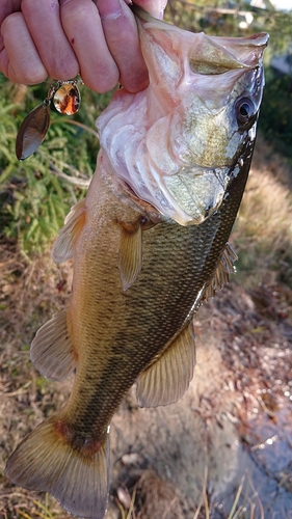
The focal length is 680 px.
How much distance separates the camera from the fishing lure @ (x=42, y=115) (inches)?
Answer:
14.2 inches.
